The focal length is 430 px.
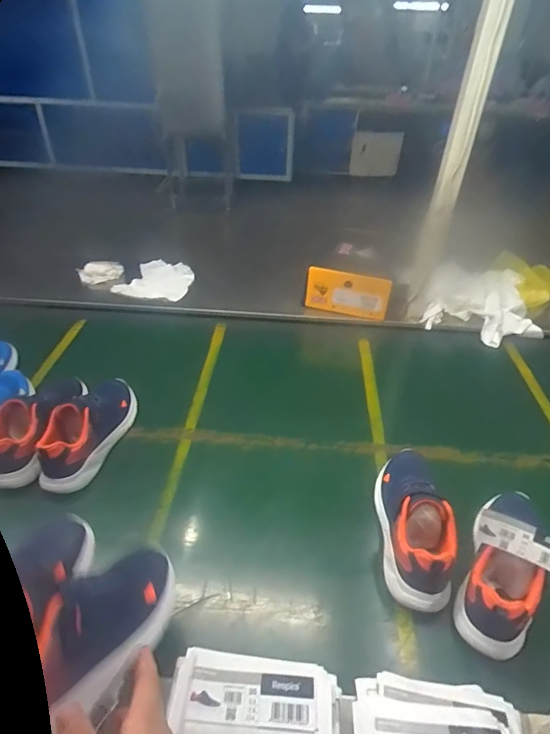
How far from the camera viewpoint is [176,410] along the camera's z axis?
1118 mm

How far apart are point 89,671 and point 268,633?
245mm

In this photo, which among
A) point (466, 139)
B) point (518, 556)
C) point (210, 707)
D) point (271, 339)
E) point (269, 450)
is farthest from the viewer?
point (271, 339)

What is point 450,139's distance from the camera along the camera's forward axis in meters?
0.847

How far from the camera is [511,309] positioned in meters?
1.069

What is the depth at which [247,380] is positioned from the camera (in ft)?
3.933

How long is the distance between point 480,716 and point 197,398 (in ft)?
2.089

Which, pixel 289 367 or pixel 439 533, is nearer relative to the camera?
pixel 439 533

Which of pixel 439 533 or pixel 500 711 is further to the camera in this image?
pixel 439 533

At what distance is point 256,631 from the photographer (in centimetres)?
53.9

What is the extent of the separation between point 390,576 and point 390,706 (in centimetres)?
14.9

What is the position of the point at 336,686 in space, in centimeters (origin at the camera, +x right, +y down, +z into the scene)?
(6.5, 33.8, 45.4)

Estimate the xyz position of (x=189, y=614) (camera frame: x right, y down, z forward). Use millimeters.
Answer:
(-109, 316, 547)

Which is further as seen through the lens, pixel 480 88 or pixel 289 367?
pixel 289 367

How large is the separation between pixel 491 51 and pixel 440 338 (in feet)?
1.866

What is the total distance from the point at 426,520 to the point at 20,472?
0.617 meters

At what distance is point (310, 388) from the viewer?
1.227 meters

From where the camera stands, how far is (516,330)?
1.043 metres

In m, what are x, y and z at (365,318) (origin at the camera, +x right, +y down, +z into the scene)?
(0.224, -0.121, 1.062)

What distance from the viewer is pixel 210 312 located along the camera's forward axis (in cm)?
109.1

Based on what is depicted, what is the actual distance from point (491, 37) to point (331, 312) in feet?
1.941

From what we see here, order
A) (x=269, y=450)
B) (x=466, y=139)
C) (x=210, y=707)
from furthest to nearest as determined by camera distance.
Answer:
1. (x=466, y=139)
2. (x=269, y=450)
3. (x=210, y=707)

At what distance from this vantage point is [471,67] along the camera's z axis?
75.9cm
